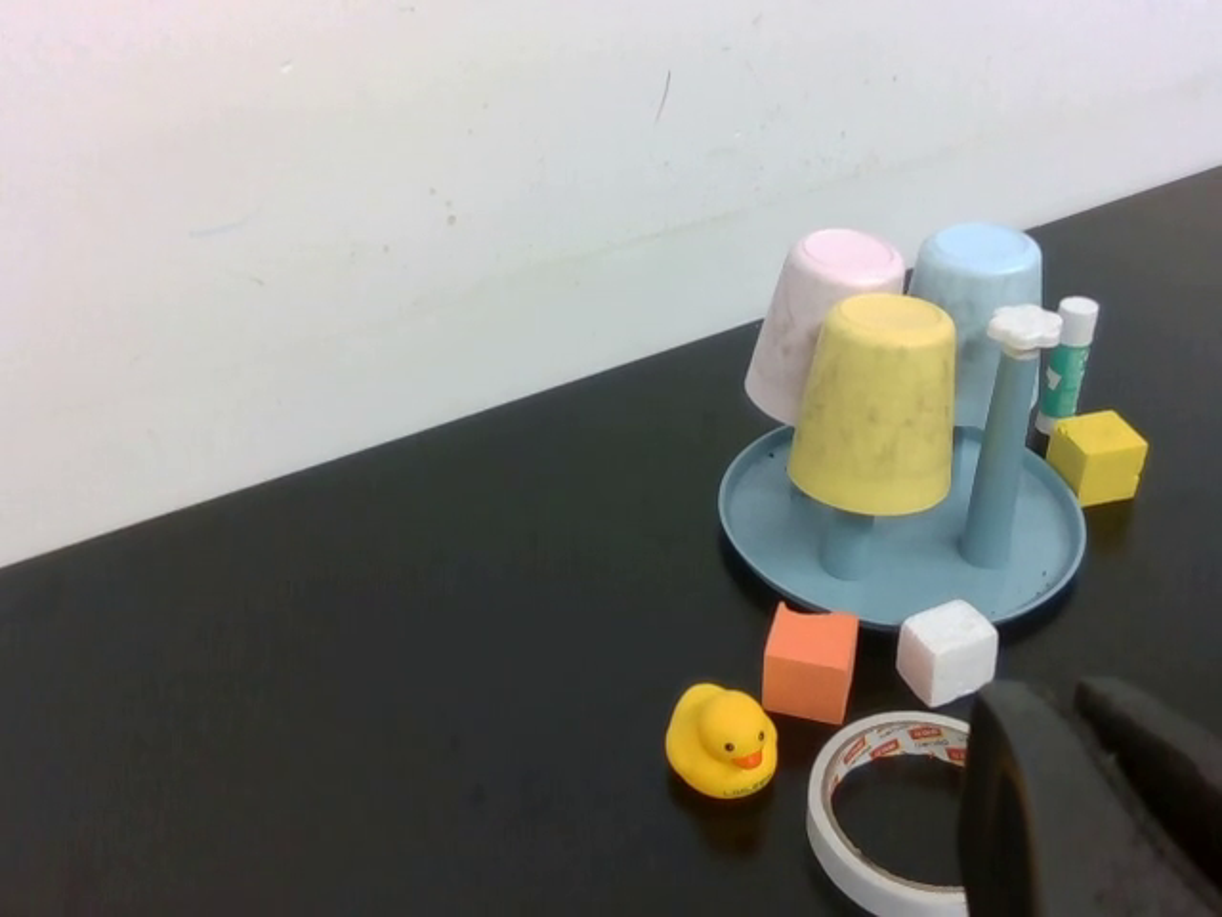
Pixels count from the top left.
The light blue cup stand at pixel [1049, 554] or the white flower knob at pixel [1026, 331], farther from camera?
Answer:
the light blue cup stand
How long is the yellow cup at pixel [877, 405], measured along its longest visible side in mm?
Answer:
102 mm
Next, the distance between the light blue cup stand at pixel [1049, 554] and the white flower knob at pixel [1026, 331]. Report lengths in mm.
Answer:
150 mm
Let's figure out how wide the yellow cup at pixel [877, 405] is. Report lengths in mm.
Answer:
69 mm
